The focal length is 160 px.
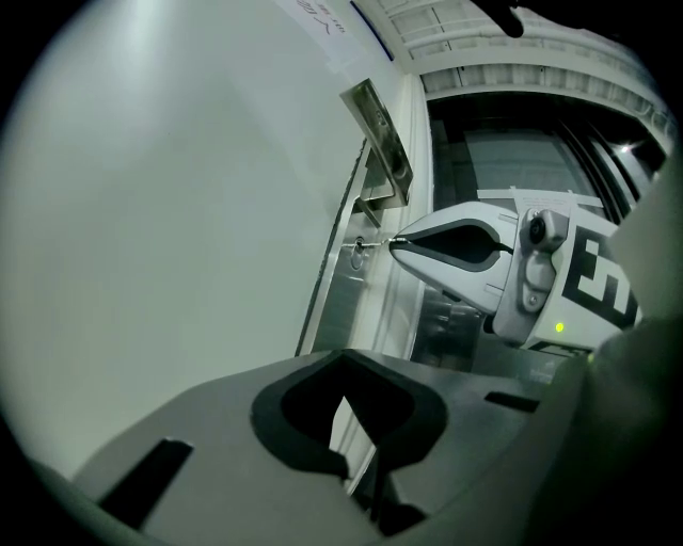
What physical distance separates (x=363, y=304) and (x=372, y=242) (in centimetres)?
8.0

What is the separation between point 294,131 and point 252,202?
0.267 feet

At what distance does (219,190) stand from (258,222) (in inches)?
1.36

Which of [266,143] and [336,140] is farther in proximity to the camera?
[336,140]

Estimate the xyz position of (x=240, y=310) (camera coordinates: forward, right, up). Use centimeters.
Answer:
(10.0, -7.0, -2.8)

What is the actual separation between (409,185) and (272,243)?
14.6 centimetres

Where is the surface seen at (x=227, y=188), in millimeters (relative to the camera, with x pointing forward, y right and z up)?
(86, -74, 54)

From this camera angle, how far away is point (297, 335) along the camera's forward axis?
138mm

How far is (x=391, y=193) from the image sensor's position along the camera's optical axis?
0.166 metres

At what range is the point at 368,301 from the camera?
20.4cm

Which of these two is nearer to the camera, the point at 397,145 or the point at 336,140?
the point at 397,145

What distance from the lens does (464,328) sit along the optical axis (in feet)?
1.452

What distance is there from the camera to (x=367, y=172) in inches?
6.99

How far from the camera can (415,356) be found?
15.63 inches

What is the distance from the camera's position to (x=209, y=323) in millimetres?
83

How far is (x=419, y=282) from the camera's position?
0.876 feet

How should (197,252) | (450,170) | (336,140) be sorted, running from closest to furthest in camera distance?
1. (197,252)
2. (336,140)
3. (450,170)
